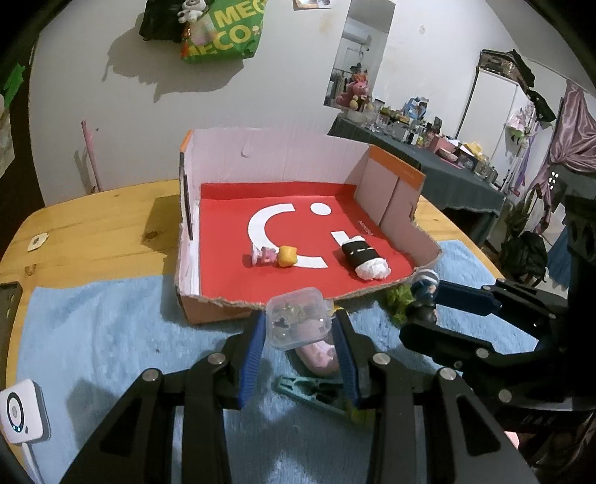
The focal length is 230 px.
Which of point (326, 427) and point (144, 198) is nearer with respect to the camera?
point (326, 427)

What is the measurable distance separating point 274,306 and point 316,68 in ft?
3.987

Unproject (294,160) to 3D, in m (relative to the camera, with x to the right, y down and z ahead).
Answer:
(-0.004, -0.141, 0.308)

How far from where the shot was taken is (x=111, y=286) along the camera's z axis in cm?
17.0

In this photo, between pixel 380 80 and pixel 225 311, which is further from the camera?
pixel 380 80

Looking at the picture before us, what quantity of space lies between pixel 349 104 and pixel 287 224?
1.194m

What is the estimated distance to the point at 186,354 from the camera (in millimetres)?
152

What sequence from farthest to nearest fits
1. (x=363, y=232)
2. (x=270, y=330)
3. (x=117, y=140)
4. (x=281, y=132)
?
(x=117, y=140)
(x=363, y=232)
(x=281, y=132)
(x=270, y=330)

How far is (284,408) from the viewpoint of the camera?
0.139 m

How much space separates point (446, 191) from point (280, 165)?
77.2 cm

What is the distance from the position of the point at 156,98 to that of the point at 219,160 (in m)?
0.945

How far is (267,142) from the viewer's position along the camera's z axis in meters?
0.280

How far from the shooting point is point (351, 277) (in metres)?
0.243

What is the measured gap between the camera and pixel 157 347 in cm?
14.8

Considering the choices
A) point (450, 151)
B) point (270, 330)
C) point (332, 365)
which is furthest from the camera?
point (450, 151)

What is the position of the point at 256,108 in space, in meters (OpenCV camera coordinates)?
(-0.201, -0.734, 0.935)

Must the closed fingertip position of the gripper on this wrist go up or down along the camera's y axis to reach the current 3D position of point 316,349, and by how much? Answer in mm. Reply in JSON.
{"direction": "down", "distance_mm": 31}

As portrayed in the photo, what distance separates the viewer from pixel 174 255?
8.94 inches

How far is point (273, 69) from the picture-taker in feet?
2.645

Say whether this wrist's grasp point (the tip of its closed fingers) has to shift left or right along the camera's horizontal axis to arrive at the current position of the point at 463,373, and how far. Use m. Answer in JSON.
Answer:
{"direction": "right", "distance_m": 0.075}

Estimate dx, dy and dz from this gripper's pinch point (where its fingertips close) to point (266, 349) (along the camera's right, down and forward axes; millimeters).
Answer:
(-25, 38, 41)

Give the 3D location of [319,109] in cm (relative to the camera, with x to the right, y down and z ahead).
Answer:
(11.5, -78.9, 101.9)

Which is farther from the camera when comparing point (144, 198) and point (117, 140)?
point (117, 140)

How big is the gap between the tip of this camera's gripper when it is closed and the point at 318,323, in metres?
0.021

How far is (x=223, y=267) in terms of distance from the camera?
0.221m

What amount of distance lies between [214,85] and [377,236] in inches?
40.75

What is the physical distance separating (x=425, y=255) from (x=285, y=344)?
0.223 m
